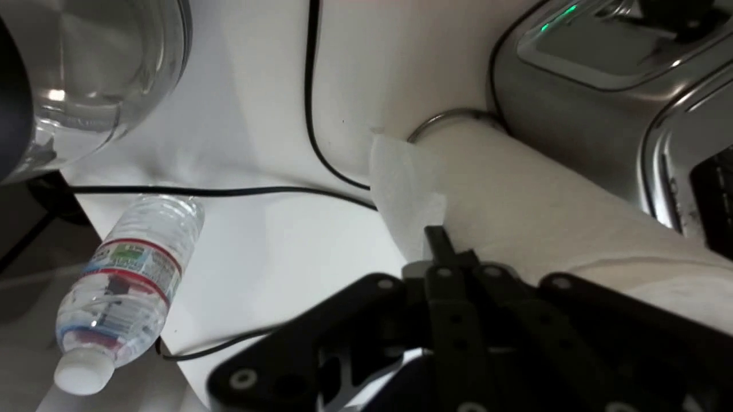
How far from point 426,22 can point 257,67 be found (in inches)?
5.79

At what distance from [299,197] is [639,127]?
0.978 ft

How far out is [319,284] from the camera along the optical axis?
49.4 centimetres

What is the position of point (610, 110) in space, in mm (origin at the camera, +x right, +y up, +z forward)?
(139, 56, 241)

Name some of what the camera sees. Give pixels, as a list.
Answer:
- roll (532,194)
- black cord (308,100)
- water bottle (126,280)

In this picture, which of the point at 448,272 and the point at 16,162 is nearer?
the point at 448,272

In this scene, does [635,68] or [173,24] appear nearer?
[635,68]

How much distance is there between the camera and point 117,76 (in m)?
0.25

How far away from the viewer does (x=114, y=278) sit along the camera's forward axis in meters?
0.28

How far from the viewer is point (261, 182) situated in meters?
0.42

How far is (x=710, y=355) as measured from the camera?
0.302ft

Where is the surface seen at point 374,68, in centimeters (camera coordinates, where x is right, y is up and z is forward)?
(0.5, 12.2, 36.7)

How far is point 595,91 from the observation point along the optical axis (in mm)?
248

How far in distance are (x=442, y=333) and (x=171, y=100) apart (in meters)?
0.35

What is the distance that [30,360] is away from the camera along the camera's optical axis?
0.83 meters

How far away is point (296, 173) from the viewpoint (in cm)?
41.4

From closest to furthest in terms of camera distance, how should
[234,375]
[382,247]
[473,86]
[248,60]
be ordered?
[234,375], [248,60], [473,86], [382,247]

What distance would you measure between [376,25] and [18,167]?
0.875 feet
